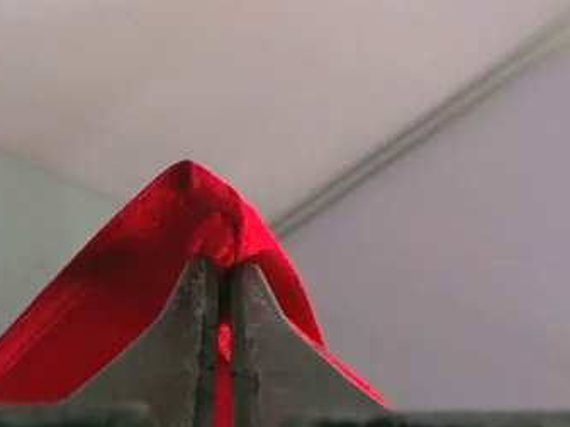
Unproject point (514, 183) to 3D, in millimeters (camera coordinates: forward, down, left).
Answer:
(1065, -43, -326)

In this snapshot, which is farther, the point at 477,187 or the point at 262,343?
the point at 477,187

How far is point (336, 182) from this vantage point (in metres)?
1.222

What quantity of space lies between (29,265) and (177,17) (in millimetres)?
351

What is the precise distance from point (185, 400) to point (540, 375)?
966 mm

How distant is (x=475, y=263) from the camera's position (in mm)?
1062

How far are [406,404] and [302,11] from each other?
56.4 cm

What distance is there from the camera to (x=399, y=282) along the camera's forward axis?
1123 mm

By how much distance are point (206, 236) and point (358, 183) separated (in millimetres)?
1086

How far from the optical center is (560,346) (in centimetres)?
96.3

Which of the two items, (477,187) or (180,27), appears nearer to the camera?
(180,27)

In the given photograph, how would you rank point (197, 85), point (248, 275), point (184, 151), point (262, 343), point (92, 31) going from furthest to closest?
point (184, 151), point (197, 85), point (92, 31), point (248, 275), point (262, 343)

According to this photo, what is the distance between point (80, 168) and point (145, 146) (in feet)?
0.321

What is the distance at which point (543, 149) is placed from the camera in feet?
3.463

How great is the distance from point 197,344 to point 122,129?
36.44 inches

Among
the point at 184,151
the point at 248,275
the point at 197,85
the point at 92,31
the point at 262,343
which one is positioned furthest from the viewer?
the point at 184,151

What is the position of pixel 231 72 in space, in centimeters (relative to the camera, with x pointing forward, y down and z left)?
(96.4, -18.9, 7.3)

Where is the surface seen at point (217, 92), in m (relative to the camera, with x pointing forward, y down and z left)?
(0.984, -0.165, 0.093)

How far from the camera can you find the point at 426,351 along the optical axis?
1063mm

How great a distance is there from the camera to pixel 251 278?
5.10 inches

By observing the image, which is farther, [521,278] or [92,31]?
[521,278]

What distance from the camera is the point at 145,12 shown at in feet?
2.774

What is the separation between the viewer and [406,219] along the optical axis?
3.778 ft
